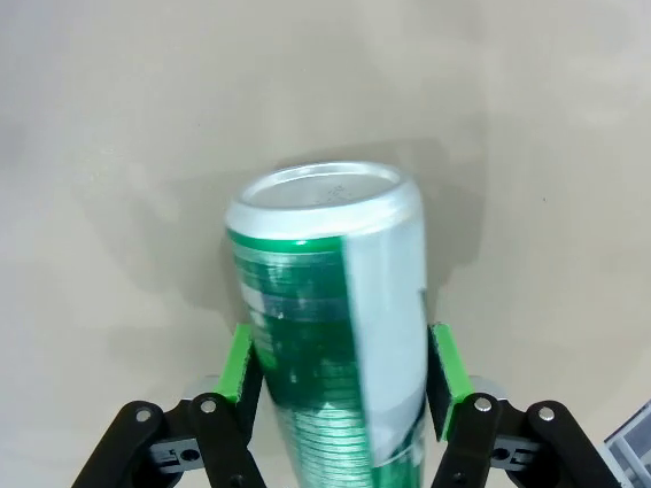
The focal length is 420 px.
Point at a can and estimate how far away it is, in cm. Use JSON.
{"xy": [327, 237], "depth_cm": 9.3}
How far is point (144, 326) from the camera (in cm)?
13.9
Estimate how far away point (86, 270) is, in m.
0.128
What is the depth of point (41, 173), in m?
0.113
